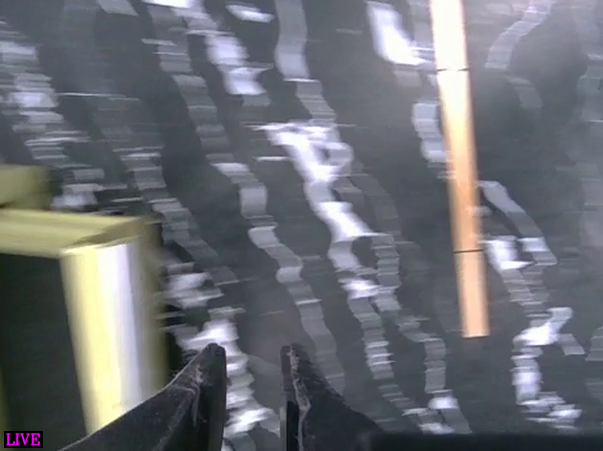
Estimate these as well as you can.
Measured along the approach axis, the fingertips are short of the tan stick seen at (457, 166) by 107 mm.
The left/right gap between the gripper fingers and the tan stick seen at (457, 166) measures 83 mm to the right.
